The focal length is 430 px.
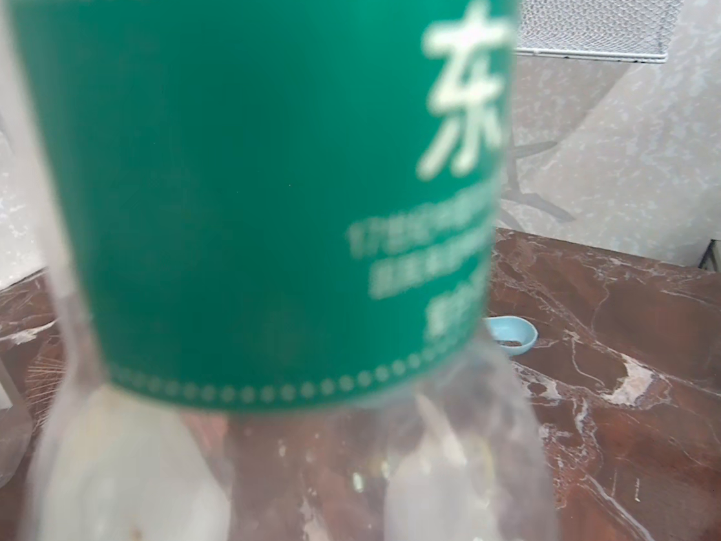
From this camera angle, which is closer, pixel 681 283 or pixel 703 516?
pixel 703 516

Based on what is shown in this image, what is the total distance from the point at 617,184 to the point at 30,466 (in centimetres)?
68.9

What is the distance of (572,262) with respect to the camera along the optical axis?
549 millimetres

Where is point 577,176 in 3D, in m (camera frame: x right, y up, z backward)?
(0.280, 0.118, -0.618)

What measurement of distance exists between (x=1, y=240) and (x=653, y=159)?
0.805 meters

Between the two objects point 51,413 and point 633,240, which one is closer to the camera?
point 51,413

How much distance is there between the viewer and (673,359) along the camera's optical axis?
1.386ft

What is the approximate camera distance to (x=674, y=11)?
0.449m

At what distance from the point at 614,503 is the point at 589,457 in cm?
3.1

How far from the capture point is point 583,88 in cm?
56.9

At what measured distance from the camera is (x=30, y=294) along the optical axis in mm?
454

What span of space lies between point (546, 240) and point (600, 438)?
0.286 metres

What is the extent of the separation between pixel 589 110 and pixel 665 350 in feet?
0.953

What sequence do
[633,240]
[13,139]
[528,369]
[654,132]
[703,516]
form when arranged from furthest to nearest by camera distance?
1. [633,240]
2. [654,132]
3. [13,139]
4. [528,369]
5. [703,516]

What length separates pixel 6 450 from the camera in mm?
277

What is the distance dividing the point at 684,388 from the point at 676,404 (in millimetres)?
24

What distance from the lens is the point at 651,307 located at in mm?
484

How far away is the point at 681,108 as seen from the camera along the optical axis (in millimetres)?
544

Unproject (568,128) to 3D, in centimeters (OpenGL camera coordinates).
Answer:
(26.0, 17.1, -59.6)

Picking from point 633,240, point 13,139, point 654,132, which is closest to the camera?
point 13,139

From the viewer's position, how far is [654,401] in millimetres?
382

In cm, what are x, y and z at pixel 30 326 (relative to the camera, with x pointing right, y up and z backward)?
(-34.7, -5.5, -41.2)

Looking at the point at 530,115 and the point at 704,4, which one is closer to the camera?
the point at 704,4
